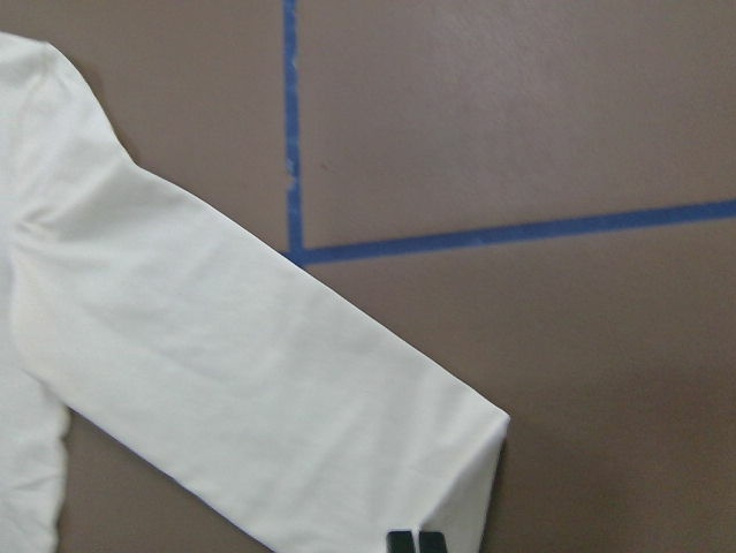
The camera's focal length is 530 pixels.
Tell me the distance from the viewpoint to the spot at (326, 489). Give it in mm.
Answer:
297 mm
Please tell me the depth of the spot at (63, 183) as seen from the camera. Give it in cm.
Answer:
37.4 cm
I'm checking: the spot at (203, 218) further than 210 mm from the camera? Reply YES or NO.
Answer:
YES
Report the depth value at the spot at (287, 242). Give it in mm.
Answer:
333 mm
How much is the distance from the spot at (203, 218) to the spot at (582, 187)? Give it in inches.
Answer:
9.2 in
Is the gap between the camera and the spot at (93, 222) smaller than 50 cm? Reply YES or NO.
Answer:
YES
